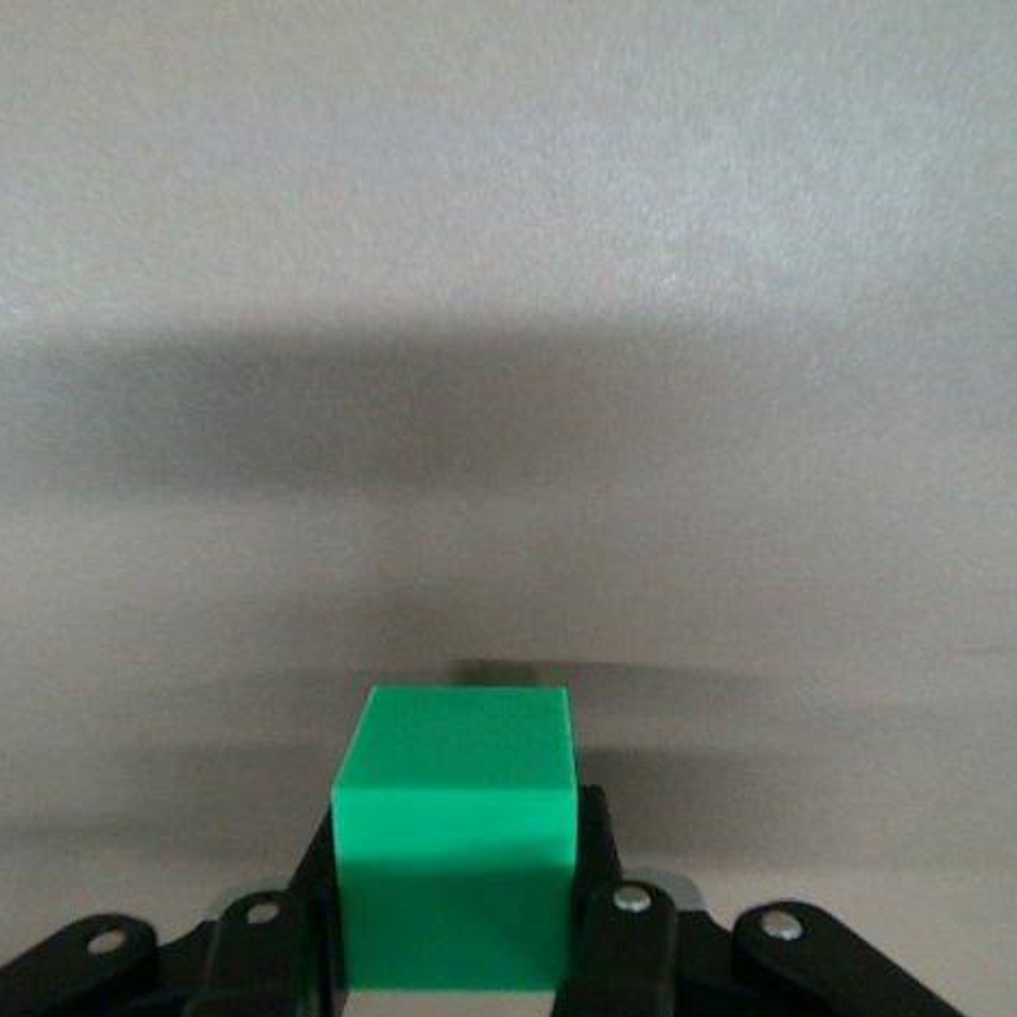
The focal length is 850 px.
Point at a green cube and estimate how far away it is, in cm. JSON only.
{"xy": [454, 806], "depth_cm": 11.6}
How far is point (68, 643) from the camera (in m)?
0.165
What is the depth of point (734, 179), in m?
0.136
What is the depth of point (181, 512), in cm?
15.7
